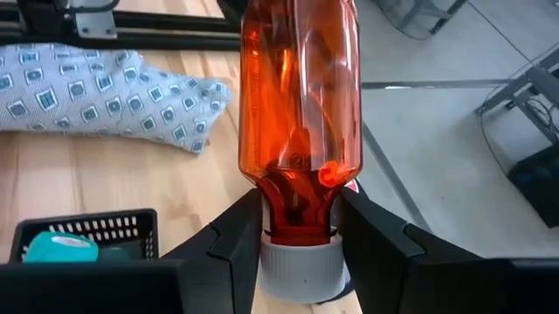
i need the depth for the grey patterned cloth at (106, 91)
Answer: 31.8cm.
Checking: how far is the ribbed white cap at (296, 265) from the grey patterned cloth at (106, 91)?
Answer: 32.2cm.
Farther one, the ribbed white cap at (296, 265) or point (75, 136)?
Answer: Point (75, 136).
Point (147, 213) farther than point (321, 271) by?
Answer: 19.5cm.
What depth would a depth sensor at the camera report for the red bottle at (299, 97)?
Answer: 9.2cm.
